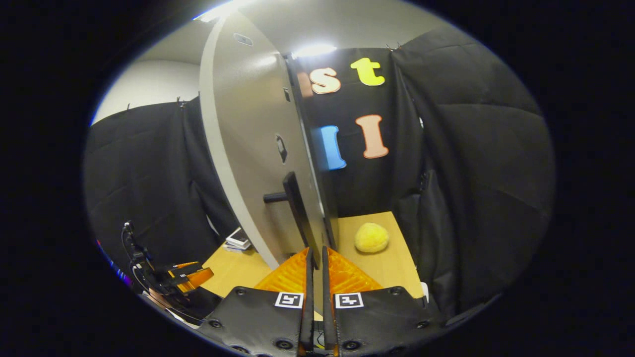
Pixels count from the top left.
### Which sits further from the lens, the surface at 396,214 or the yellow fuzzy ball seen at 371,237?
surface at 396,214

### Between the surface at 421,263 and the surface at 448,213, which is further from where the shot was taken?
surface at 421,263

### The yellow fuzzy ball seen at 371,237 to the surface at 448,213, how far? (in millimeters) A rough figure will do.
497

### Depth reading at the surface at 377,135? (in millimeters) A rough figure will do.
879

